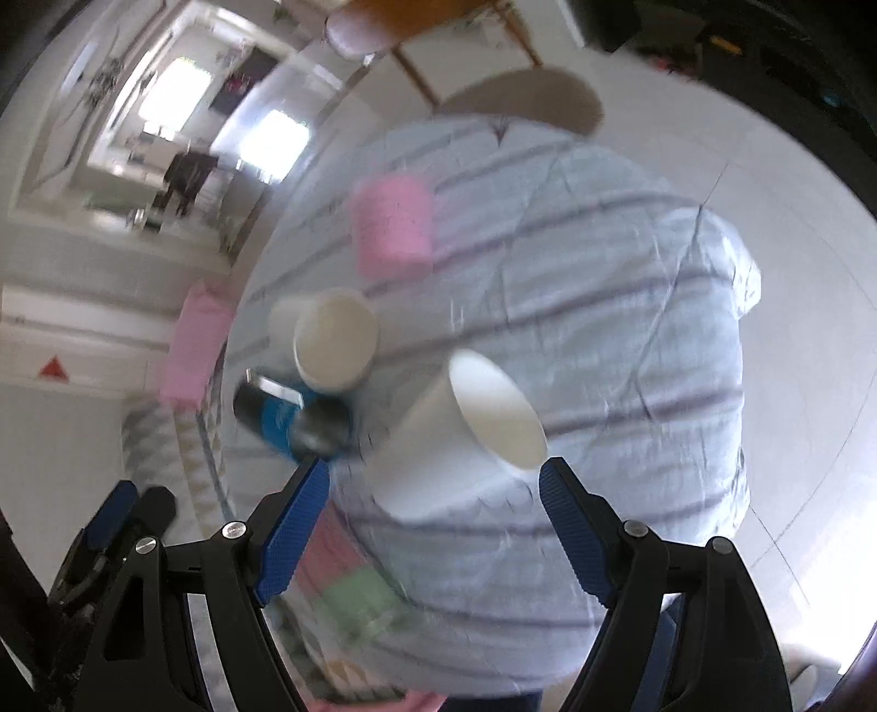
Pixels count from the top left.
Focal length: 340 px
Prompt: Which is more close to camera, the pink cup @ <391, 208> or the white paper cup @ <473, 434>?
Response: the white paper cup

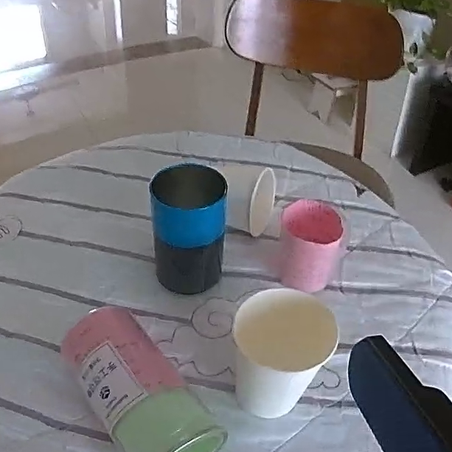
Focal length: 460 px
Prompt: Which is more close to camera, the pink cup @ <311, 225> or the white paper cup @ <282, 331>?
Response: the white paper cup

